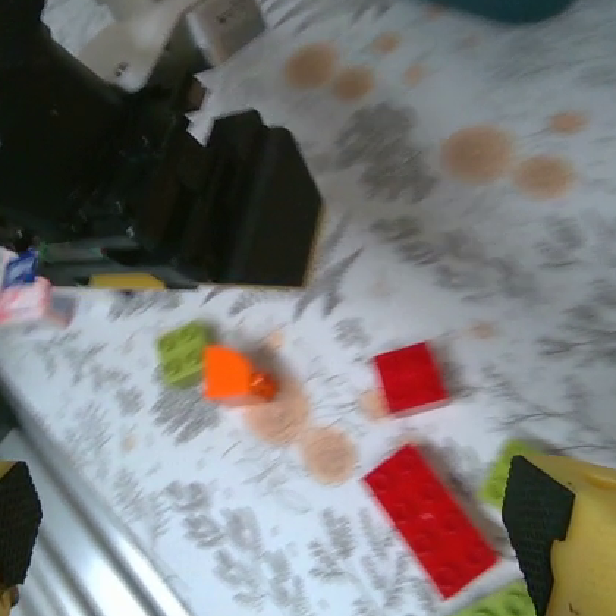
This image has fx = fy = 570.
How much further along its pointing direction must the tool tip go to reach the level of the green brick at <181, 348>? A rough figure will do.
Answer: ~23 centimeters.
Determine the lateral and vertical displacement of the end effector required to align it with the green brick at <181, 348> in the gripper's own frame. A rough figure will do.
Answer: Left 5 centimeters; down 12 centimeters.
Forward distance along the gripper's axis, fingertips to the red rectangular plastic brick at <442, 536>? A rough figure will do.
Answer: ~11 centimeters.
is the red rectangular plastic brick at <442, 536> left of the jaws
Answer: Nope.
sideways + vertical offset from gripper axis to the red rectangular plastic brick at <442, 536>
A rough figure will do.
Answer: Right 8 centimeters; down 15 centimeters.
